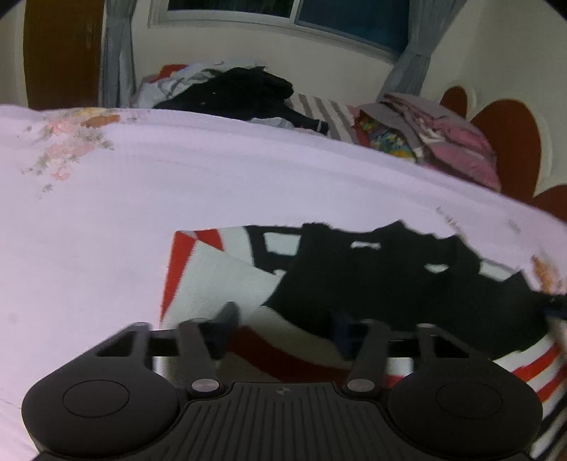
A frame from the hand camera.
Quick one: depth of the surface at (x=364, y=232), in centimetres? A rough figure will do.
25 centimetres

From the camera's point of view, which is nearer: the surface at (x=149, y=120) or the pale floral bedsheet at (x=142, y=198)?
The pale floral bedsheet at (x=142, y=198)

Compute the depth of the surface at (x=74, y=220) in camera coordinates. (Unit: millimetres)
180 millimetres

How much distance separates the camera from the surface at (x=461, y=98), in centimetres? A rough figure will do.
122 centimetres

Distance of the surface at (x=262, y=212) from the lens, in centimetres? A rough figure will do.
24 centimetres

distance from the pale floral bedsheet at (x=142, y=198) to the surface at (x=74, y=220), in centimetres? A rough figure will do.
7 centimetres

